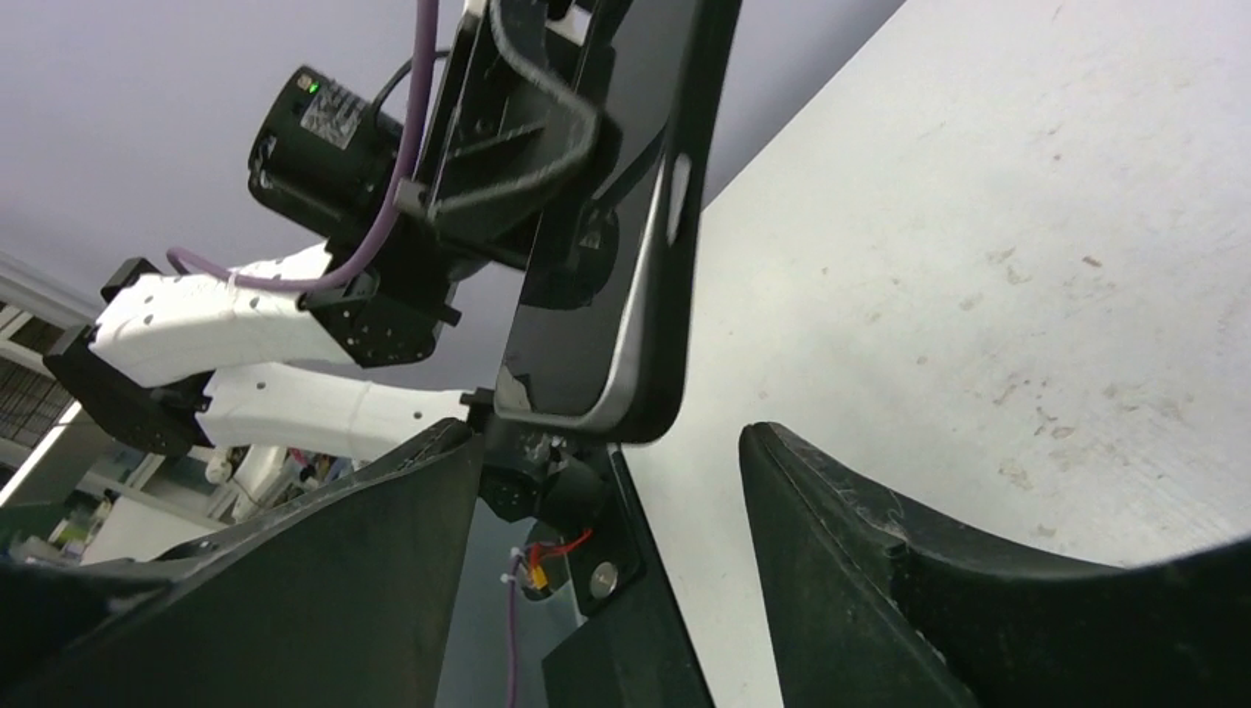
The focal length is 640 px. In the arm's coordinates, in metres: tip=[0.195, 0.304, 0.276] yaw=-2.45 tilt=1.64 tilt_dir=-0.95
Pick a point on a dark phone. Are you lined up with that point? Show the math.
Dark phone: at (592, 369)
Spot straight below the gripper: (607, 431)
Error right in the picture ≈ 0.008 m (as if seen from straight overhead; perspective puts the point's pixel left of the landing spot)
Error up in the picture ≈ 0.005 m
Picture right, in the arm's axes = (cos(yaw), sin(yaw)) = (cos(-2.45), sin(-2.45)) = (-0.770, -0.638)
Picture up, in the arm's axes = (-sin(yaw), cos(yaw)) = (0.638, -0.770)
Move = error right * picture right + error up * picture up = 0.008 * (-0.770, -0.638) + 0.005 * (0.638, -0.770) = (-0.003, -0.009) m
Target = tip + move = (0.195, 0.304) + (-0.003, -0.009) = (0.192, 0.295) m
Distance to move = sqrt((-0.003)^2 + (-0.009)^2) = 0.009 m
Lined up (within 0.02 m)? 0.009 < 0.02, so yes
